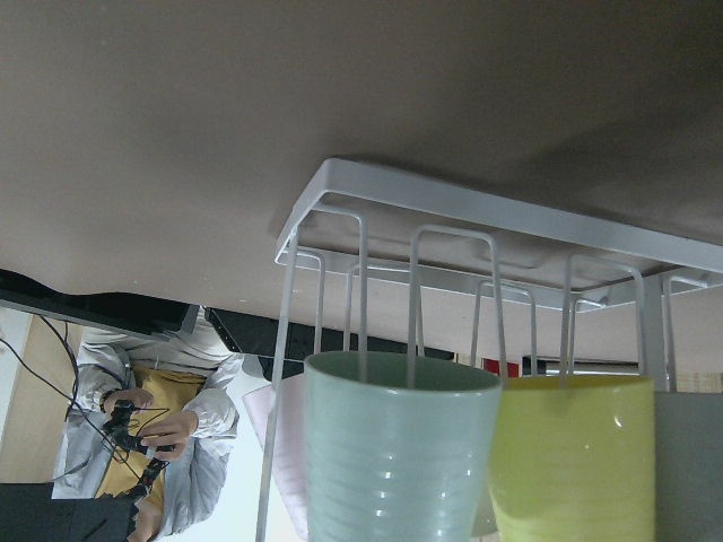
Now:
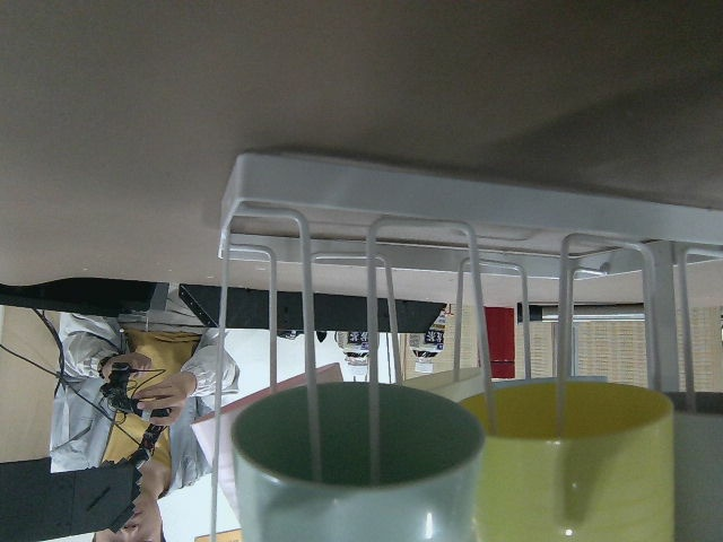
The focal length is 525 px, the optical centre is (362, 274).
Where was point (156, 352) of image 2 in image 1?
[161, 391]
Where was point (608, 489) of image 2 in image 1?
[600, 436]
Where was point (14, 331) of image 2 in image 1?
[34, 351]
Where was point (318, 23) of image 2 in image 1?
[416, 57]
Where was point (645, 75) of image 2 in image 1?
[626, 108]
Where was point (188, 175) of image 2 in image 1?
[277, 177]
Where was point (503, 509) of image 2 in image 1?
[514, 456]
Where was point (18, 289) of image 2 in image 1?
[64, 297]
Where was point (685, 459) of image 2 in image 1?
[665, 432]
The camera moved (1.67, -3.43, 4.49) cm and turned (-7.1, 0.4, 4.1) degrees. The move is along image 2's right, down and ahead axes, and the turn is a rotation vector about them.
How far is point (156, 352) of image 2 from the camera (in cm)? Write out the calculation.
Same point in image 1: (161, 391)
Lens distortion: small
With the camera's turn undone = (161, 391) rotated by (7.1, -0.4, -4.1) degrees = (168, 338)
Parallax in y = 338 - 352 = -14 px
Pixels from centre = 338 - 274 = 64 px
Depth = (focal length × move down - pixels from centre × move ahead) / parallax = (525 × (-3.43) - 64 × 4.49) / (-14) = (-1800.75 - 287.36) / (-14) = -2088.11 / (-14) = 149.2 cm
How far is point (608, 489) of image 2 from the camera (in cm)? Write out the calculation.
Same point in image 1: (600, 436)
Lens distortion: small
With the camera's turn undone = (600, 436) rotated by (7.1, -0.4, -4.1) degrees = (597, 350)
Parallax in y = 350 - 489 = -139 px
Pixels from centre = 350 - 274 = 76 px
Depth = (focal length × move down - pixels from centre × move ahead) / parallax = (525 × (-3.43) - 76 × 4.49) / (-139) = (-1800.75 - 341.24) / (-139) = -2141.99 / (-139) = 15.4 cm
